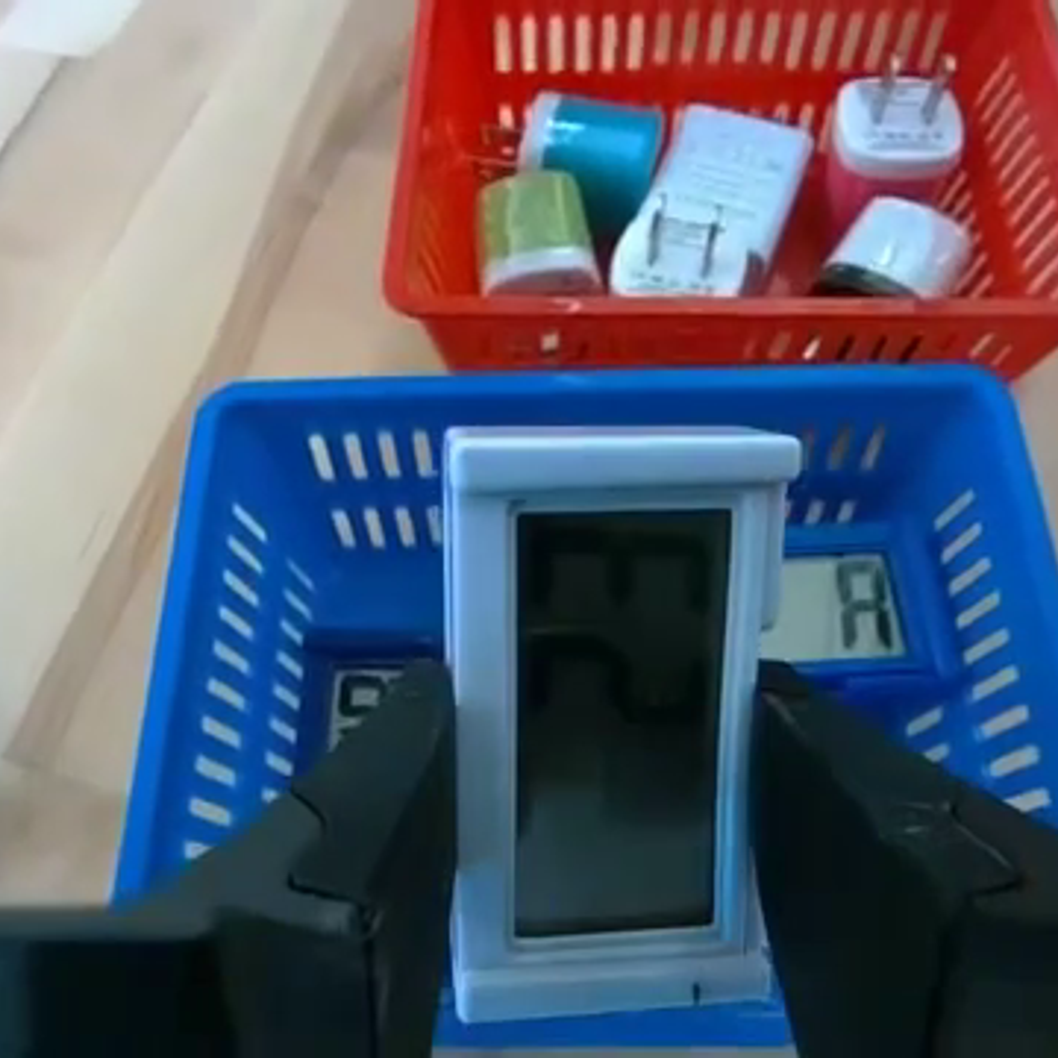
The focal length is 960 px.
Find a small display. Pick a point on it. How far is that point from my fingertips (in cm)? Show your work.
Where the fingertips would meet: at (599, 705), depth ≈ 11.0 cm
Small display: at (839, 615), depth ≈ 18.7 cm
Ahead = object depth - fingertip depth = 18.7 - 11.0 = 7.7 cm
Right of the fingertips ≈ 5.4 cm
Down from the fingertips ≈ -0.4 cm
Straight-line distance = √(ahead² + right² + down²) = √(7.7² + 5.4² + (-0.4)²) = 9.4 cm
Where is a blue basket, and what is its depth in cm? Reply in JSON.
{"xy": [310, 524], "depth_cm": 20.9}
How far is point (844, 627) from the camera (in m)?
0.186
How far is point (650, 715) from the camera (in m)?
0.097
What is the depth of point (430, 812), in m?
0.078
